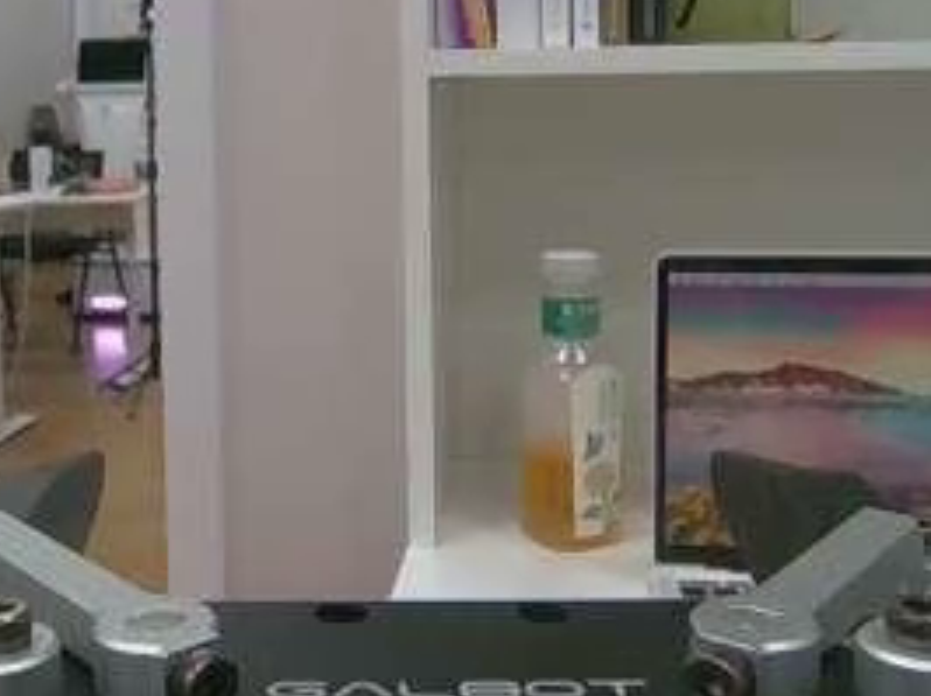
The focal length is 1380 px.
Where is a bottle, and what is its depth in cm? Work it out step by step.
Location: (572, 400)
Endpoints: (572, 253), (572, 547)
Apparent size = 547 − 253 = 294 px
Actual size ≈ 20.0 cm
Distance from the camera = focal length × actual size ÷ apparent size = 1380 × 20.0 ÷ 294 = 93.9 cm
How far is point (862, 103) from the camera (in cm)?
111.4
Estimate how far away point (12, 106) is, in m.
6.780
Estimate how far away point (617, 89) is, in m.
1.145
